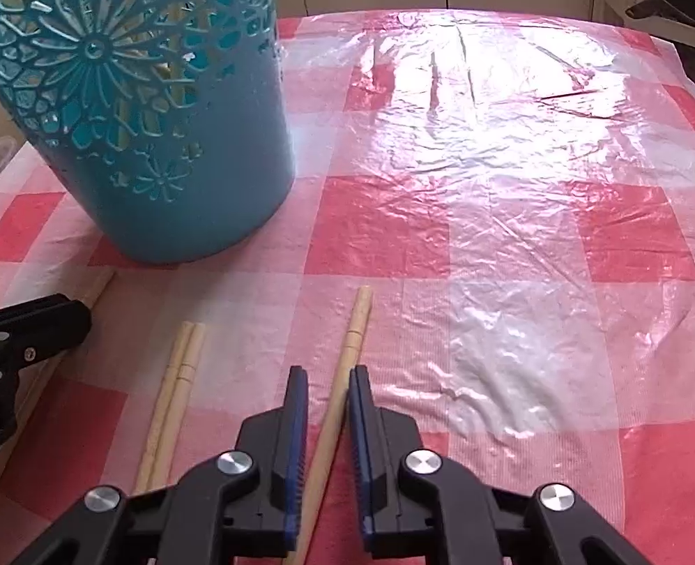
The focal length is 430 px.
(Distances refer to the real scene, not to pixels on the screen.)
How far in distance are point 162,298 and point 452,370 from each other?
0.114m

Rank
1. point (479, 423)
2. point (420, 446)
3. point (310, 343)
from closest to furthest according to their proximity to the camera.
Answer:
point (420, 446)
point (479, 423)
point (310, 343)

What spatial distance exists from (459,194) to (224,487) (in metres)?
0.147

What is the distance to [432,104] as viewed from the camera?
8.60 inches

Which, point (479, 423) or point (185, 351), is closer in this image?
point (479, 423)

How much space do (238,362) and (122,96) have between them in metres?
0.094

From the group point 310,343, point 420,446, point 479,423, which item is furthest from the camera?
point 310,343

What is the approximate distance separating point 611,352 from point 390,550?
101 millimetres

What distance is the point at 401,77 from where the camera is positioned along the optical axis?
240 millimetres

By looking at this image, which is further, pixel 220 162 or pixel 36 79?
pixel 220 162

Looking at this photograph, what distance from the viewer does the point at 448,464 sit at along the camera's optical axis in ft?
0.255

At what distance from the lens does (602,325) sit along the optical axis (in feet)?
0.427

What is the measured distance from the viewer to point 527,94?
21.6cm

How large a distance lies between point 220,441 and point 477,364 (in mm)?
84

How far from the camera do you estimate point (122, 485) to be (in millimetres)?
116

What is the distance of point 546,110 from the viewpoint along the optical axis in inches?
8.08

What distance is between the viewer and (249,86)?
0.132m

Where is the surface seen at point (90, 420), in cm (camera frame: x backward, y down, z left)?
(-13.1, 5.1, 9.3)

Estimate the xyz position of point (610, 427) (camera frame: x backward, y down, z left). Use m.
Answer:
(-0.109, 0.044, -0.081)

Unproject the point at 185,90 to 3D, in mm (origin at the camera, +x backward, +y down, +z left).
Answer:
(-115, -58, 49)

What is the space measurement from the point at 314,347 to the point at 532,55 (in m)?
0.245

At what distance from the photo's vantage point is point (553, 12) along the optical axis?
80.0 centimetres

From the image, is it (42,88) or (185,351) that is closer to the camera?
(42,88)
